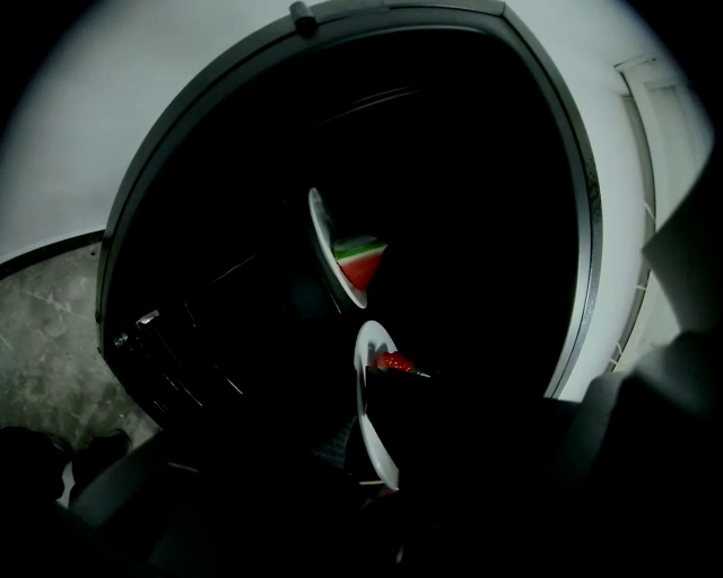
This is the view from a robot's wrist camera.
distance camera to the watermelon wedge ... 0.18 m.
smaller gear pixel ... Can't see any smaller gear.
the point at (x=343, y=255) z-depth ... 0.17 m.
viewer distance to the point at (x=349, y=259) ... 0.17 m.
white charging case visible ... Nope.
